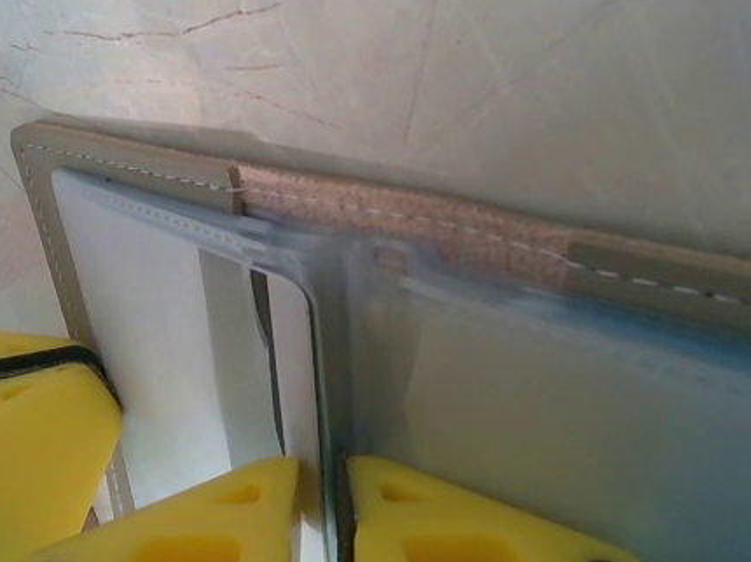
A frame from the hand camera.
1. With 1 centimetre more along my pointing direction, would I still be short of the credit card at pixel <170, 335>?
yes
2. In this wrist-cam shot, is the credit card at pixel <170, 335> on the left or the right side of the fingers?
left
